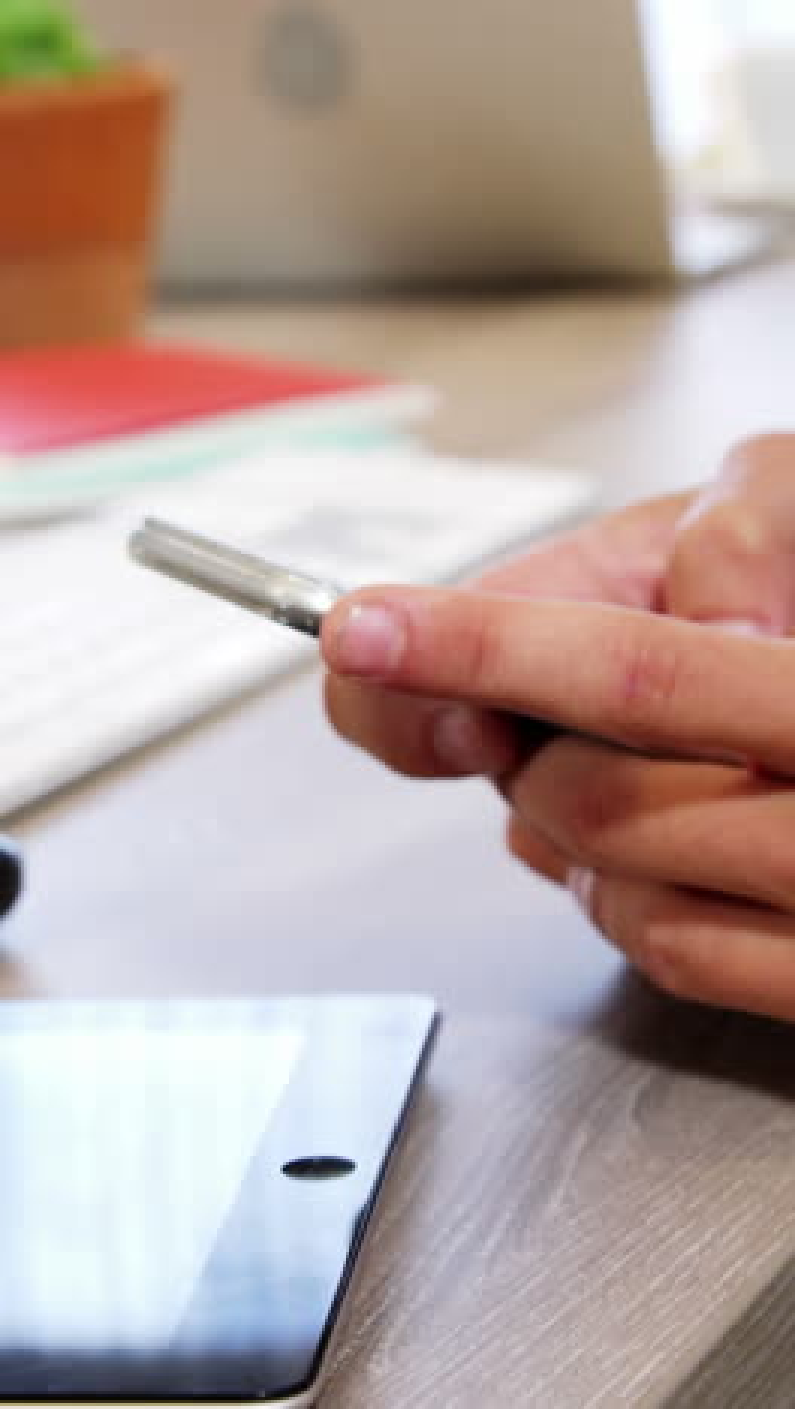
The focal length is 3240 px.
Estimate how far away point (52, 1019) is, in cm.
43.4
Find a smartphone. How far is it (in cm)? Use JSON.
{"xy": [236, 576], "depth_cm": 42.9}
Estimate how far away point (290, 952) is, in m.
0.467
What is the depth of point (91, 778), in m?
0.545
